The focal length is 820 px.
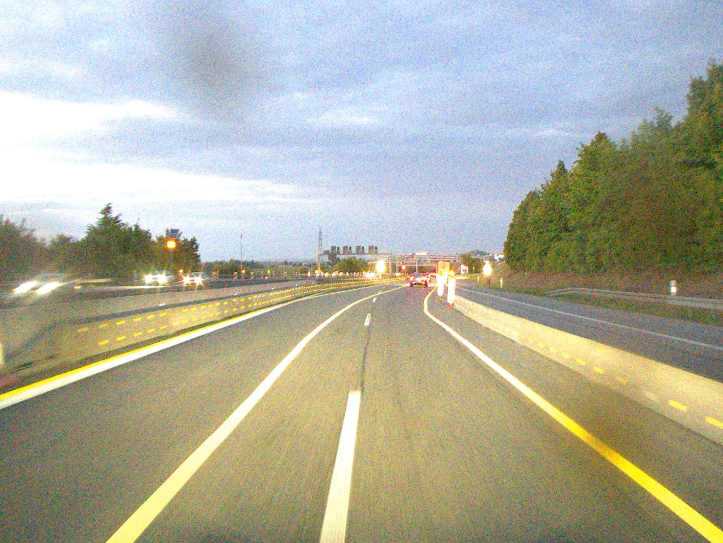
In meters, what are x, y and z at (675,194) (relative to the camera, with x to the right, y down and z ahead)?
(17.13, -3.97, 44.38)

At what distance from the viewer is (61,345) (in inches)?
502

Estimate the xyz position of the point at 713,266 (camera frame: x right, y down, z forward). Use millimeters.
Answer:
(17402, -213, 40195)

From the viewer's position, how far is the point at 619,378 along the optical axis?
1072 centimetres

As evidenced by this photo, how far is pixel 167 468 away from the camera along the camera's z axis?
6431 millimetres

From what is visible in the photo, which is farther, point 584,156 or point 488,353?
point 584,156

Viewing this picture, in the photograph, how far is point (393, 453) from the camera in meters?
6.98

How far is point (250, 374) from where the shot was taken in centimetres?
1203

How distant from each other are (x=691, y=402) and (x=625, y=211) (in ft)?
169

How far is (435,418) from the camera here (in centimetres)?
859

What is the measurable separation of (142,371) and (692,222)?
34497 mm

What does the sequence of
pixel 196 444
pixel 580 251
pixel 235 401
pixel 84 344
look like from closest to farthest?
pixel 196 444 < pixel 235 401 < pixel 84 344 < pixel 580 251

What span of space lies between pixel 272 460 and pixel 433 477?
4.38 feet

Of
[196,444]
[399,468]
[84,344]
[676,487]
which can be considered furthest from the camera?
[84,344]

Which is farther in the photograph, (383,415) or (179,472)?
(383,415)

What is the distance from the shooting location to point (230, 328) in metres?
21.1

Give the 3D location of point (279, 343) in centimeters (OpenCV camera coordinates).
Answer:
(-170, 143, 1727)

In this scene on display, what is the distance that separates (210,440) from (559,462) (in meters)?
3.03

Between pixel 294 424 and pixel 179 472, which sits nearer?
pixel 179 472

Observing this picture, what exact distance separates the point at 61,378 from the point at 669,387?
7857mm

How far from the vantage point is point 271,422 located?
8322mm

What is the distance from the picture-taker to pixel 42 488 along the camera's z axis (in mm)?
5819

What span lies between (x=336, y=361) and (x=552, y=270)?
6776 centimetres
